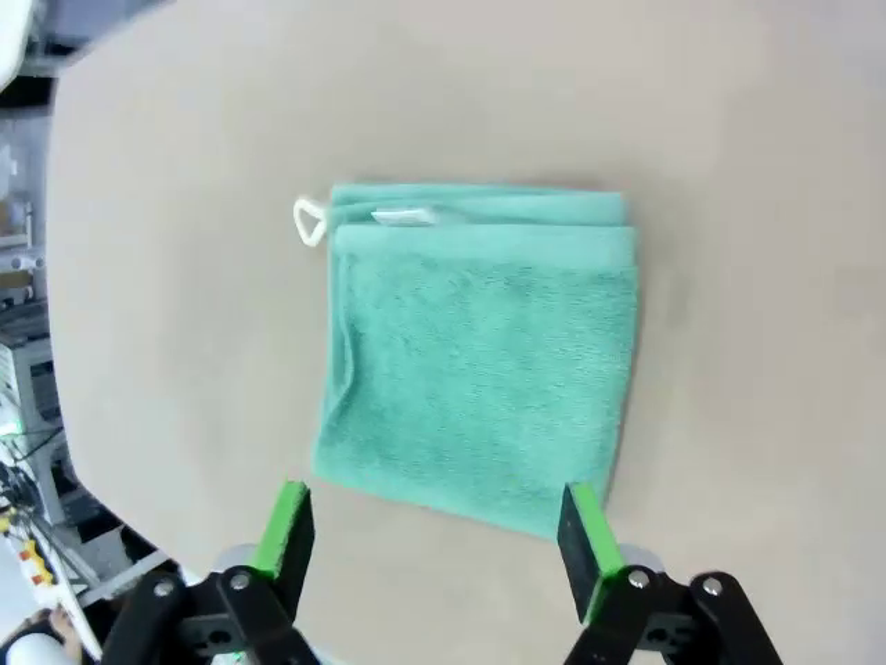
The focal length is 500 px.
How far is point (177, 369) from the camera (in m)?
0.407
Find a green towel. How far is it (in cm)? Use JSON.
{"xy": [485, 315], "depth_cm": 25.4}
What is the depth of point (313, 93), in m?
0.288
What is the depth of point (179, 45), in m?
0.338
